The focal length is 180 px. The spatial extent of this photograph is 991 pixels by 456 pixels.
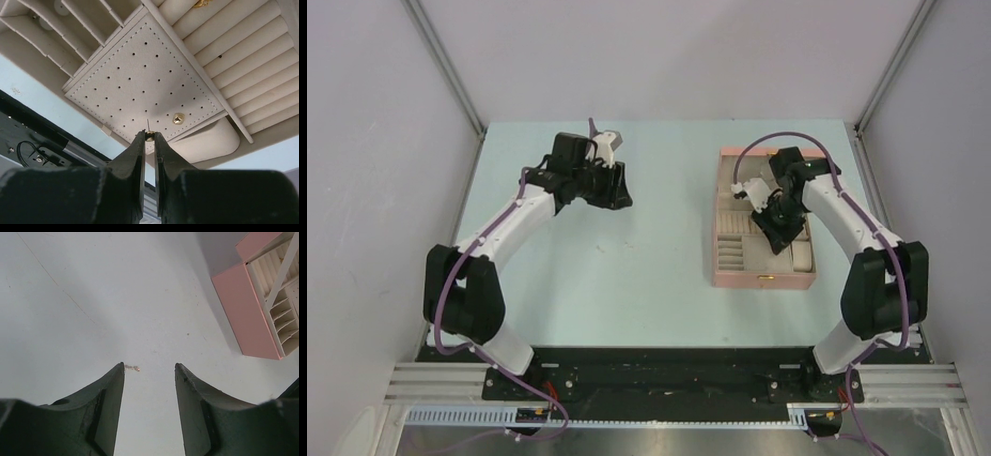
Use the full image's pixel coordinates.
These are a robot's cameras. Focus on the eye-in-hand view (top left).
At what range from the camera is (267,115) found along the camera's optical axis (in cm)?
16.8

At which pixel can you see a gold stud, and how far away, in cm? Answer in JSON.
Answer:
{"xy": [149, 136], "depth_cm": 12.8}

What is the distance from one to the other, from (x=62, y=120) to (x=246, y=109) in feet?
0.860

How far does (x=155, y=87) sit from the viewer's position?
151 mm

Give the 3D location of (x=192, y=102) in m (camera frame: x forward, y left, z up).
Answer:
(0.159, -0.036, 0.009)

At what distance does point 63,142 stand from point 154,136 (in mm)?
272

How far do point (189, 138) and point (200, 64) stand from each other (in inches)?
2.93

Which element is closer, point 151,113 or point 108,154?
point 151,113

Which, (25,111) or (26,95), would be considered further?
(25,111)

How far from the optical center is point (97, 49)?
0.133 metres

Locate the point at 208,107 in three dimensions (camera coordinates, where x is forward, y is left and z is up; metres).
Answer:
(0.160, -0.050, 0.005)

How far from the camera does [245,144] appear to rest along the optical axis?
18.5 centimetres

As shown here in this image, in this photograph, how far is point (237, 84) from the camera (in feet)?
0.495

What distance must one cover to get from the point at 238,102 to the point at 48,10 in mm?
170

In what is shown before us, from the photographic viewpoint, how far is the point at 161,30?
12.3 cm

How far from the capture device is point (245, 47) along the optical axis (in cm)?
13.2

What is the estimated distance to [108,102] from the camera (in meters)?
0.160

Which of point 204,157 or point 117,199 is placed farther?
point 204,157
